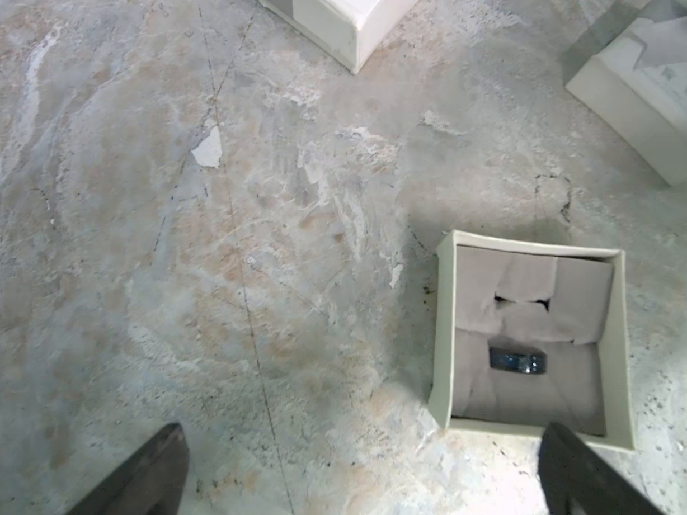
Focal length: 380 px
TCP lateral offset to the white lift-off lid box at 666,107 ... 0.145 m to the right
Image-frame vertical shift to point the gripper at the white lift-off lid box at 666,107 ... up
axial distance tip to the white lift-off lid box at 666,107 ... 0.121 m
